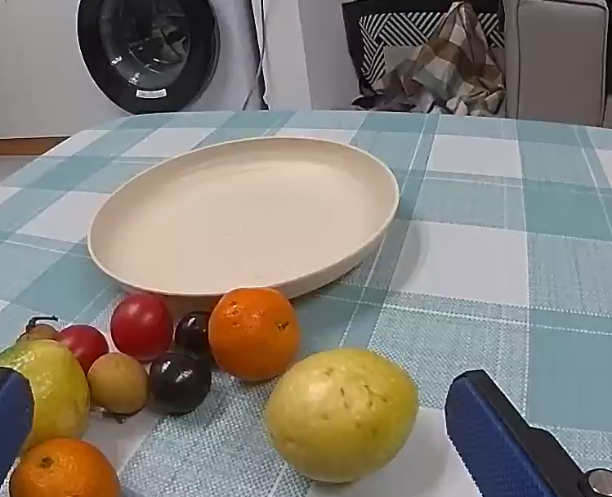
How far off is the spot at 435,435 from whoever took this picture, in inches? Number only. 7.3
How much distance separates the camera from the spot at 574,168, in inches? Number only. 14.1
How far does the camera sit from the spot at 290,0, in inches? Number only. 45.1
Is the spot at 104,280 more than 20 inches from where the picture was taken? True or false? false
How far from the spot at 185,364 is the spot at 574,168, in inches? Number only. 12.9
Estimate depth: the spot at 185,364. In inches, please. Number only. 8.0
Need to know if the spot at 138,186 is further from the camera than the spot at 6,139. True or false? false
